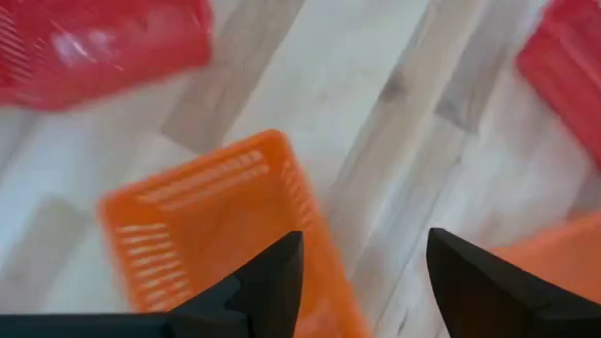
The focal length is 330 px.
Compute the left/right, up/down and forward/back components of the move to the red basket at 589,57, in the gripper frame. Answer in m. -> In the end effector's own frame, reaching the red basket at 589,57 takes a move of 0.160 m to the right, 0.060 m up and 0.138 m forward.
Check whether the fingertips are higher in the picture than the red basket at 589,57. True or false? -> False.
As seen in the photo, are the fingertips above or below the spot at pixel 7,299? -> The fingertips appear above the spot at pixel 7,299 in the photo.
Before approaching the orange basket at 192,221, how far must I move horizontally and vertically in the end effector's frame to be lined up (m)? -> Move 0.110 m to the left and 0.051 m down.
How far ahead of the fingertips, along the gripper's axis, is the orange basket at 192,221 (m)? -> 0.119 m ahead.
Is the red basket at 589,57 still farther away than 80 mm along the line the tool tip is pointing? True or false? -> True.
